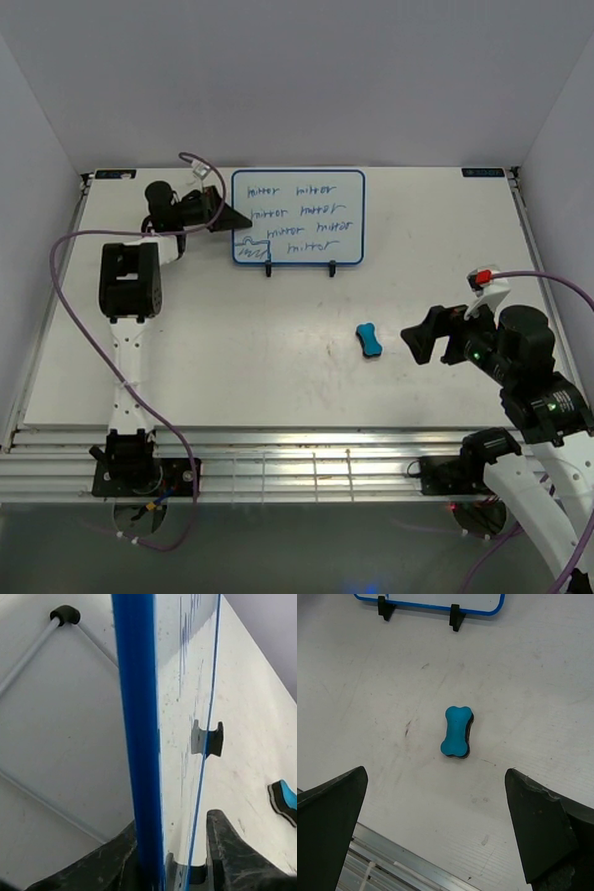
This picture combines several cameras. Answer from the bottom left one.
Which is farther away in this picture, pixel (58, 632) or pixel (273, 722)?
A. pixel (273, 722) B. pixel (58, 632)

A.

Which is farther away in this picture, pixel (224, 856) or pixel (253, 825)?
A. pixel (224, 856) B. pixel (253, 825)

B.

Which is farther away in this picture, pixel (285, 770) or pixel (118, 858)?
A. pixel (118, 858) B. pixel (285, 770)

B.

